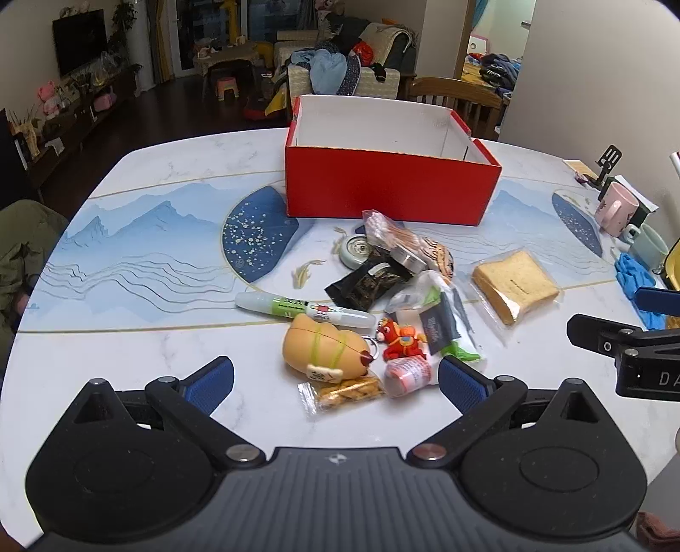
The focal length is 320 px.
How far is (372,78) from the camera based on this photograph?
1.682 meters

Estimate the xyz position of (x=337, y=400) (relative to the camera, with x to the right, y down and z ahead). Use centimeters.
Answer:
(0.1, 10.0, 25.7)

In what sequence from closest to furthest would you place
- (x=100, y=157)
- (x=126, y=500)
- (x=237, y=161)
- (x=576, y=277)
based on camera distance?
1. (x=126, y=500)
2. (x=576, y=277)
3. (x=237, y=161)
4. (x=100, y=157)

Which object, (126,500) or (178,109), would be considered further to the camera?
(178,109)

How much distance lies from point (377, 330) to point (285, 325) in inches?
3.64

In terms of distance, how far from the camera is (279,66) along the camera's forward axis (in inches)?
87.27

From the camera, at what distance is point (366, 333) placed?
31.8cm

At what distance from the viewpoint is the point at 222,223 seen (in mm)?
413

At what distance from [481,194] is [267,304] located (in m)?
0.317

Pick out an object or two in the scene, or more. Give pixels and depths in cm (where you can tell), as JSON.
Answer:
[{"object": "red figure keychain", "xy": [402, 338], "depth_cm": 29.6}, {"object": "wrapped bread slice", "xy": [514, 287], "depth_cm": 34.2}, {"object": "black packet", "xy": [368, 287], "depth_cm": 31.9}, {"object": "orange toy", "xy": [327, 346], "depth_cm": 25.4}, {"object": "green jacket", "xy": [21, 246]}, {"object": "snack packet", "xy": [344, 393], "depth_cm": 25.9}]

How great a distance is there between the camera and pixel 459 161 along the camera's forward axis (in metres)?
0.354

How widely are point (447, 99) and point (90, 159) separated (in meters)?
2.787

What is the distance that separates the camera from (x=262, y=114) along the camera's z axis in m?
2.258

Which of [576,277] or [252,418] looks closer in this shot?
[252,418]

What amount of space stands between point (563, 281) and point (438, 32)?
6.707 feet

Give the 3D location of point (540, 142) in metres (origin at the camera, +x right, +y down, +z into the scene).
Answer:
(0.773, -0.530, 0.934)

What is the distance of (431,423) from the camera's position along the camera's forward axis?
0.848 ft

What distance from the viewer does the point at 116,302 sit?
31.7cm
